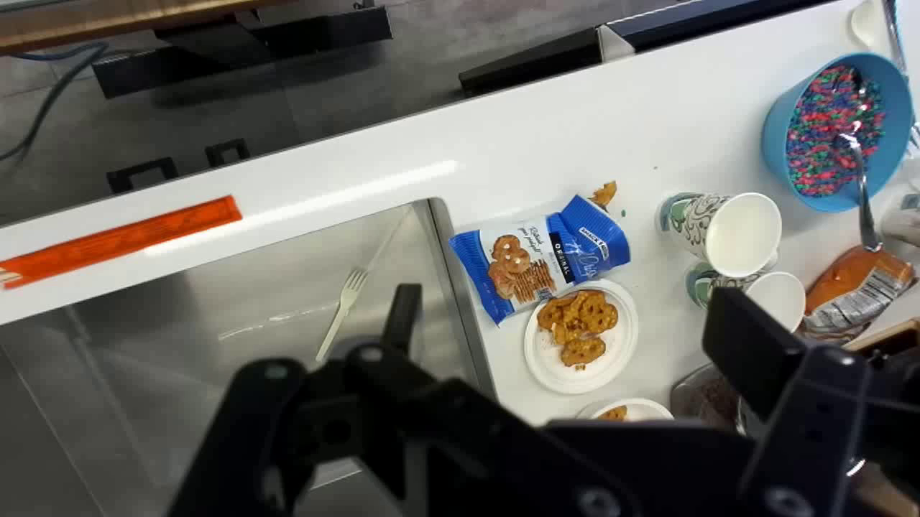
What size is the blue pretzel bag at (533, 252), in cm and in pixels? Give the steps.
True span ≈ 16.1 cm
Edges: (473, 281), (609, 217)
Span in pixels = sqrt((609 - 473)^2 + (281 - 217)^2) = 150 px
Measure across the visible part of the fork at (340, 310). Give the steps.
True span ≈ 15.7 cm
Edges: (317, 360), (361, 268)
Span in pixels = sqrt((361 - 317)^2 + (360 - 268)^2) = 102 px
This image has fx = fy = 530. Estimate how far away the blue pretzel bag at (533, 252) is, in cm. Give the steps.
Depth = focal length * true span / span in pixels = 530 * 16.1 / 150 = 56.9 cm
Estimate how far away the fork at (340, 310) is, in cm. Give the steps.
Depth = focal length * true span / span in pixels = 530 * 15.7 / 102 = 81.6 cm
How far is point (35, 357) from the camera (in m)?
0.686
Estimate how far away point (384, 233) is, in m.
0.752
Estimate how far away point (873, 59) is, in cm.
59.4
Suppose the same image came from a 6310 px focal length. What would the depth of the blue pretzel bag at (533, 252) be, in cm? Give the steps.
Depth = focal length * true span / span in pixels = 6310 * 16.1 / 150 = 677.3 cm
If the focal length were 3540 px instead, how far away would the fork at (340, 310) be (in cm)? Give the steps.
Depth = focal length * true span / span in pixels = 3540 * 15.7 / 102 = 544.9 cm
